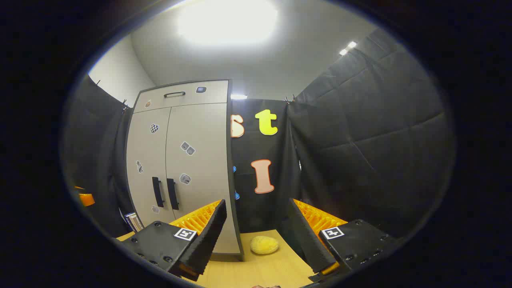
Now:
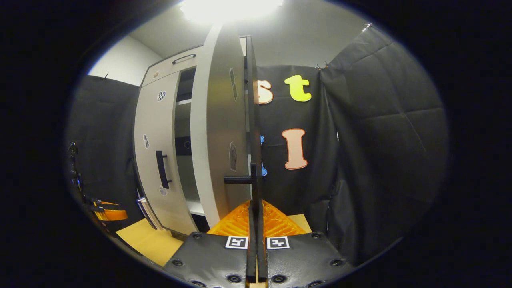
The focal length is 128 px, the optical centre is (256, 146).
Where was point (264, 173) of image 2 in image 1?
[237, 197]
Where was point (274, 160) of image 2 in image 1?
[245, 186]
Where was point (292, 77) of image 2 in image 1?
[262, 112]
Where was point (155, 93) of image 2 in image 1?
[148, 124]
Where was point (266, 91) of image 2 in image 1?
[238, 125]
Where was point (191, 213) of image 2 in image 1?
hidden
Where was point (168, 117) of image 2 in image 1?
[162, 149]
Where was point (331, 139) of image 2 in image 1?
[294, 167]
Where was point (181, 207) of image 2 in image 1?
hidden
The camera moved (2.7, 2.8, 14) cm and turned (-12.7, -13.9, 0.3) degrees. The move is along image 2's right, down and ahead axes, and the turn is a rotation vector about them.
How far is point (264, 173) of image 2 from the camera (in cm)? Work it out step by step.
Match in image 1: (237, 197)
Lens distortion: too large to triangulate
Depth by eye: about 81.5 cm
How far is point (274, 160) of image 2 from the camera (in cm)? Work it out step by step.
Match in image 1: (245, 186)
Lens distortion: too large to triangulate
Depth by eye: about 87.0 cm
